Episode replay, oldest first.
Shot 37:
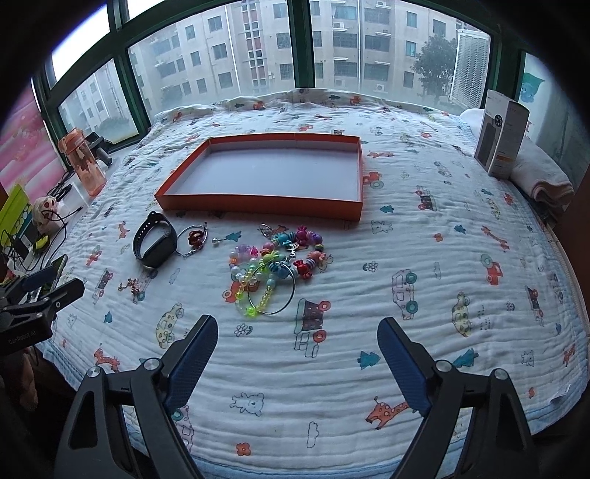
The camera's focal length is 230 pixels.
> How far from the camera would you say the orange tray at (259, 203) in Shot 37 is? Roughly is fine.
About 27 cm
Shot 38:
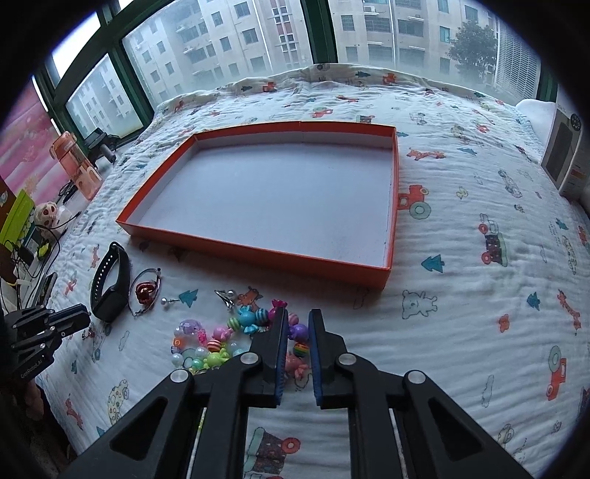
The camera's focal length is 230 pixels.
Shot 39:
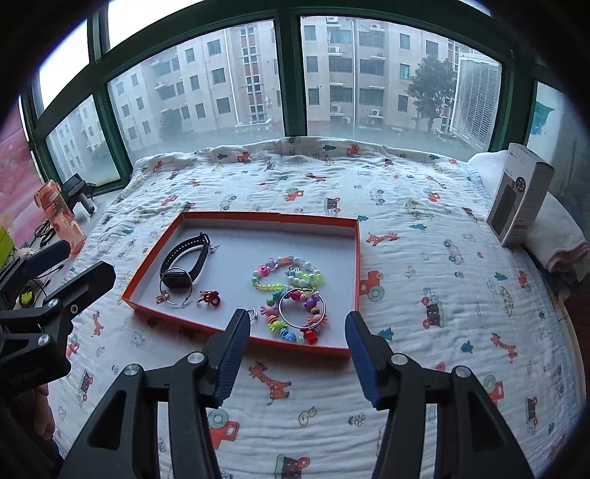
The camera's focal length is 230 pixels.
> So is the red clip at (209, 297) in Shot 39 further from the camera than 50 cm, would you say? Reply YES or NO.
NO
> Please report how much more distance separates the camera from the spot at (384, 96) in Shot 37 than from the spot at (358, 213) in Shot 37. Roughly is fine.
About 27 cm
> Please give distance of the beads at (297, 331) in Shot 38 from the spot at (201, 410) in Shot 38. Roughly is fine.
About 8 cm
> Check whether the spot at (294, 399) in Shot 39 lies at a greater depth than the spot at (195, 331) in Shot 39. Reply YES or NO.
NO
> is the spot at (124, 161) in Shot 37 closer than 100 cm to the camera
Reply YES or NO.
YES
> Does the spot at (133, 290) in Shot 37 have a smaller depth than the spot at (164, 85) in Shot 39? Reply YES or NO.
YES
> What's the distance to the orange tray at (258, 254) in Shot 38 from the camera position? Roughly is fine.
About 15 cm
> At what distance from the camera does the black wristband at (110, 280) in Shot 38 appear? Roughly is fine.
About 20 cm
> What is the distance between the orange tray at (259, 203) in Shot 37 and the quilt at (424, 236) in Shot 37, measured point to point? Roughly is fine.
About 21 cm
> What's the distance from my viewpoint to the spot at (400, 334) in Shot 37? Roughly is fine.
About 9 cm
